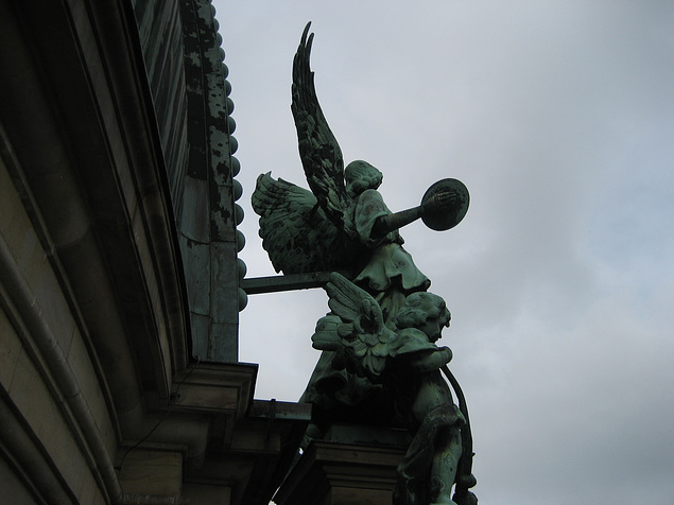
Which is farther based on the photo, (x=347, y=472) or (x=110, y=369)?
(x=347, y=472)

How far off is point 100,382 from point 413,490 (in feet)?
8.02

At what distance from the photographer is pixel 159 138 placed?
469 cm

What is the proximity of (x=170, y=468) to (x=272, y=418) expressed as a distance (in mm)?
877

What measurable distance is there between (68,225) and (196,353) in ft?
11.1

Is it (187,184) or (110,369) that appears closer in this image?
(110,369)

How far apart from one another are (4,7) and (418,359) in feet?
14.2

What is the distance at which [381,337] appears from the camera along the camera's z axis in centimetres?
699

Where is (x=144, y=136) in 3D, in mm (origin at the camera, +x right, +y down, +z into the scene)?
(-953, -577, 4417)

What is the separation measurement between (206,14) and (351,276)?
357 cm

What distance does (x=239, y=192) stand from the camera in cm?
910

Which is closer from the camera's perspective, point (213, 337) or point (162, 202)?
point (162, 202)

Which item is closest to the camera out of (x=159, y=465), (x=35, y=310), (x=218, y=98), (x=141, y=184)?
(x=35, y=310)

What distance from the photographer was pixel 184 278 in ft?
18.5

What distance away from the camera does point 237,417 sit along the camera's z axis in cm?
619

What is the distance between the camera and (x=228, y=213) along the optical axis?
8.58 m

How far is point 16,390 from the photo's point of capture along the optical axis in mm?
3796

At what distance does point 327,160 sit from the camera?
28.7 feet

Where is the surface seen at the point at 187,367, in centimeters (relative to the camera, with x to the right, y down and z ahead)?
(-100, 77, 597)

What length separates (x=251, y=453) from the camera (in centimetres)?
646

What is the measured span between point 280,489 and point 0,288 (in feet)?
15.3

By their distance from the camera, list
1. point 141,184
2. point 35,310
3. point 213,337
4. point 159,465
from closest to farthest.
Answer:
point 35,310 → point 141,184 → point 159,465 → point 213,337

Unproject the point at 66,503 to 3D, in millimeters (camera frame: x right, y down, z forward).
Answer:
(-1399, 1297, 4601)
